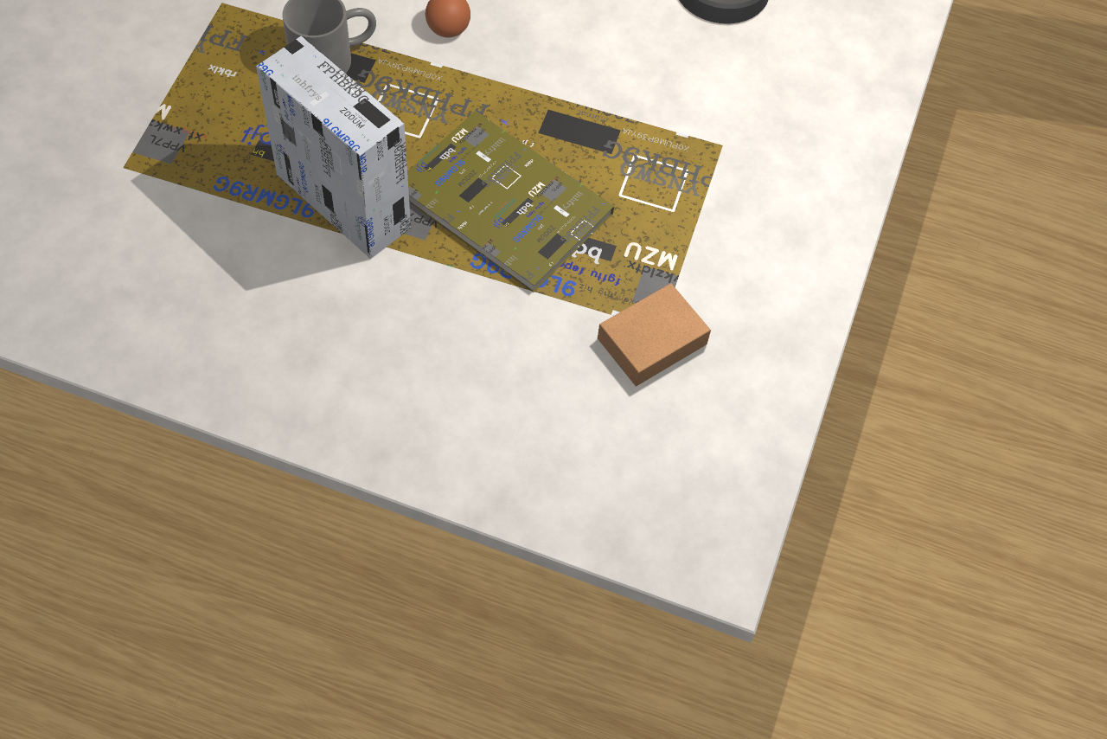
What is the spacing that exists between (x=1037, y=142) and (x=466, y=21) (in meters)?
1.443

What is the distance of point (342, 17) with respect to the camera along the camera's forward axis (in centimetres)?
174.8

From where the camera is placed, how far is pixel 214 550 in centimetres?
229.3

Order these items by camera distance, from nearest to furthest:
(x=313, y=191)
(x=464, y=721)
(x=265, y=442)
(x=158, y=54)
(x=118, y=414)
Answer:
(x=265, y=442) < (x=313, y=191) < (x=158, y=54) < (x=464, y=721) < (x=118, y=414)

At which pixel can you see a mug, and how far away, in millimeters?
[325,22], 1778 millimeters

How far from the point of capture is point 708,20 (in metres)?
1.847

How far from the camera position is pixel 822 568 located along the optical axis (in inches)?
91.71

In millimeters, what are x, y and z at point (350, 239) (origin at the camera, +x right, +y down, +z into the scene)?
(-233, -149, 1654)

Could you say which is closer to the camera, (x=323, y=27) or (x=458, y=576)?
(x=323, y=27)

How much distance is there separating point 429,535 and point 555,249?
2.665ft

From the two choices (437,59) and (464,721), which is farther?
(464,721)

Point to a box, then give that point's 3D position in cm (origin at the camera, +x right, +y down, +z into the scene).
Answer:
(653, 334), at (10.9, -3.8, 157.9)

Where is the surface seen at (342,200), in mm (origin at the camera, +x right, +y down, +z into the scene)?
(-233, -187, 1595)

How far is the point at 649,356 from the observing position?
61.62 inches

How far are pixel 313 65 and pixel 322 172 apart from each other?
11.9 cm

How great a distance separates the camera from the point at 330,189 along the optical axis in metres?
1.600

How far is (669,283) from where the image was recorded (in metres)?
1.652

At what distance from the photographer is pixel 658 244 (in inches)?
66.07

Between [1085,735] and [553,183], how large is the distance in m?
1.245
